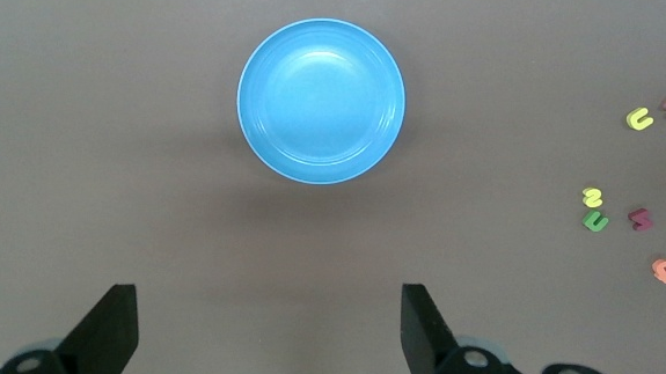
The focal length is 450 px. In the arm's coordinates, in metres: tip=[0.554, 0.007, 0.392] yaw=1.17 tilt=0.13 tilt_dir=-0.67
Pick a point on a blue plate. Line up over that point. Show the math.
Blue plate: pixel (322, 102)
Where the gripper would land: (301, 106)
Error right in the image ≈ 0.025 m
Error up in the image ≈ 0.004 m
Image right, in the arm's axes = (cos(yaw), sin(yaw)) = (cos(1.17), sin(1.17)) = (0.390, 0.921)
Image up, in the arm's axes = (-sin(yaw), cos(yaw)) = (-0.921, 0.390)
Move = error right × image right + error up × image up = 0.025 × (0.390, 0.921) + 0.004 × (-0.921, 0.390) = (0.006, 0.025) m
Target = tip + move = (0.554, 0.007) + (0.006, 0.025) = (0.560, 0.032) m
Length of the move = √(0.006² + 0.025²) = 0.026 m
Lined up to begin with (within 0.02 m)? 0.026 ≥ 0.02, so no
